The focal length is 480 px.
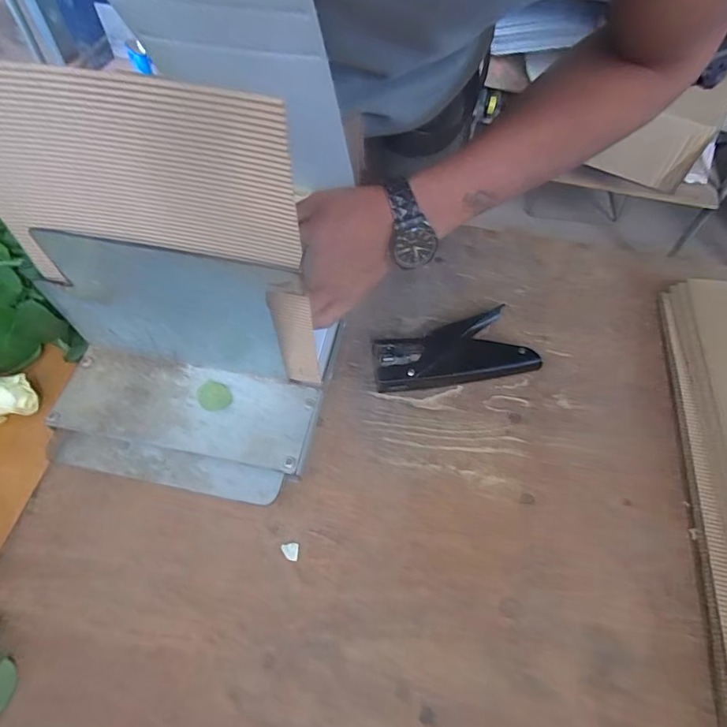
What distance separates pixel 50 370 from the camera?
44.8cm

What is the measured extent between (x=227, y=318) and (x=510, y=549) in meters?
0.28

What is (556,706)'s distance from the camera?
32.8cm

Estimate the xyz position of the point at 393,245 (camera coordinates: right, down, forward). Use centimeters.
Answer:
(2.5, -9.6, 39.1)

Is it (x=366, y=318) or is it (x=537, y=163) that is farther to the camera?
(x=366, y=318)

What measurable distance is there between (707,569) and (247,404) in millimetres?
386

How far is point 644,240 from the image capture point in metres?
1.43

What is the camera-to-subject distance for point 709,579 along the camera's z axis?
0.36 metres

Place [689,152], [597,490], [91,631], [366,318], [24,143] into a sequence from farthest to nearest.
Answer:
[689,152] → [366,318] → [597,490] → [91,631] → [24,143]

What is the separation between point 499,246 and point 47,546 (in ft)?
1.71

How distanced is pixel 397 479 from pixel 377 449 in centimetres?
3.2

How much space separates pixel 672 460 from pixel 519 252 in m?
0.26

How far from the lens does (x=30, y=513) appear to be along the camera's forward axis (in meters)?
0.39

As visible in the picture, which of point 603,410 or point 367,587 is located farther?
point 603,410

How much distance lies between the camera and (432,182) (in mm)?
383

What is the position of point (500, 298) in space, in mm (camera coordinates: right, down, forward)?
(145, -69, 510)

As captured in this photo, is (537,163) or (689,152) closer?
(537,163)

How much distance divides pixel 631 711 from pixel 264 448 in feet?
1.05

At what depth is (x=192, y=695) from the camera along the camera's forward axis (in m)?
0.33

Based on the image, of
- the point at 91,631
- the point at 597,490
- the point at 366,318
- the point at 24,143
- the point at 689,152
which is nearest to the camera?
the point at 24,143

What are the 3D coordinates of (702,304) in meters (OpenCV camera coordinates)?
(0.339, -0.059, 0.481)

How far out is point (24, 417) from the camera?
42.3cm

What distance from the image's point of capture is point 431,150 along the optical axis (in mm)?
499
